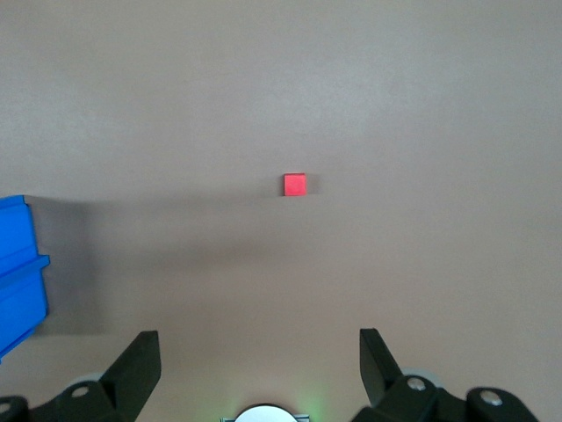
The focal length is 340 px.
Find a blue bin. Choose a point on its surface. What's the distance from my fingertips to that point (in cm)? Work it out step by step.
Where the fingertips would meet: pixel (260, 336), depth: about 16.4 cm
Blue bin: pixel (22, 290), depth: about 57.9 cm
Forward = object depth - fingertip depth = 57.9 - 16.4 = 41.5 cm
Right of the fingertips: about -43.8 cm
Down from the fingertips: about 7.5 cm
Distance = sqrt(forward^2 + right^2 + down^2) = sqrt(41.5^2 + (-43.8)^2 + 7.5^2) = 60.8 cm
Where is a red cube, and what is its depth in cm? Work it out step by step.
Location: (295, 180)
Edge pixels: (295, 173), (295, 195)
Apparent size = 195 - 173 = 22 px
Real size: about 3.7 cm
Depth = focal length * real size / apparent size = 340 * 3.7 / 22 = 57.2 cm
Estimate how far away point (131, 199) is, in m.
0.611
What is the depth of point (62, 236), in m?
0.625
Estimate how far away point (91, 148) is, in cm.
59.2
